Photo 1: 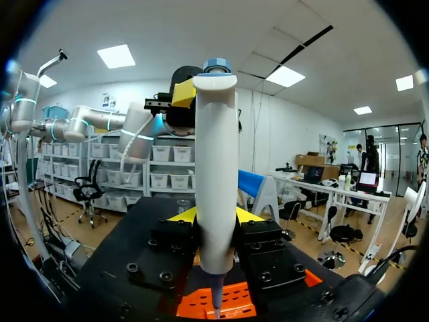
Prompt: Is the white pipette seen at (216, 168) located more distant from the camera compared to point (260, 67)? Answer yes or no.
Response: No

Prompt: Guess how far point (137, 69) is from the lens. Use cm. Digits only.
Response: 200

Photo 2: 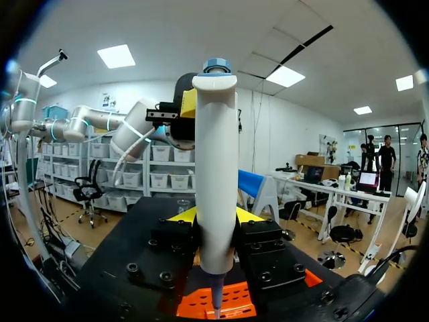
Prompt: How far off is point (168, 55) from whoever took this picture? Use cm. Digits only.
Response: 175

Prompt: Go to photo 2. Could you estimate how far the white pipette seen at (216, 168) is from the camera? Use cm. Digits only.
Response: 8

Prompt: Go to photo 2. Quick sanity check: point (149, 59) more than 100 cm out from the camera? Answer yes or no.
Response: Yes

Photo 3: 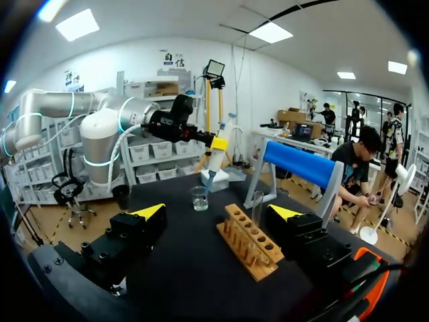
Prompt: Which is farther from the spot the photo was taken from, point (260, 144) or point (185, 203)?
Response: point (260, 144)

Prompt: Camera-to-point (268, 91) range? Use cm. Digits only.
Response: 297

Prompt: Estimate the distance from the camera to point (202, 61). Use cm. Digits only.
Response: 217

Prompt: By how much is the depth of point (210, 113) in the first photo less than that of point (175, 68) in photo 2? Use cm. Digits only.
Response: 209

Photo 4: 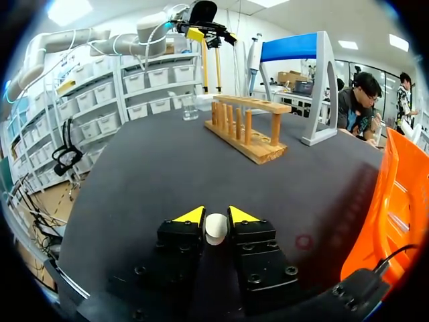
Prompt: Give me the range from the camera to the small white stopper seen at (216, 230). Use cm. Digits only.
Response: 9

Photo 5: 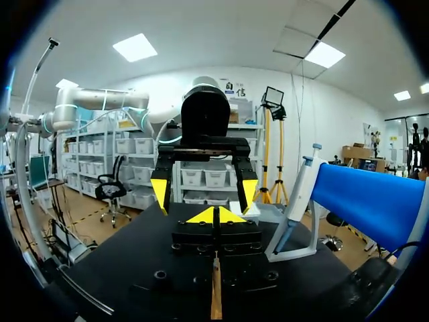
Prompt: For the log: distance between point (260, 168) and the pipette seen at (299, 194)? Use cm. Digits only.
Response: 206

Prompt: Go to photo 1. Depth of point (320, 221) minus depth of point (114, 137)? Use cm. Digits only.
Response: -34

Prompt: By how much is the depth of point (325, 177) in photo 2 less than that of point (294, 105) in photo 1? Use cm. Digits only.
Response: 81

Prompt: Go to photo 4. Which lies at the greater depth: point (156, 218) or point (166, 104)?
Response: point (166, 104)

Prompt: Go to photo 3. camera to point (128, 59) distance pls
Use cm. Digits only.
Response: 160

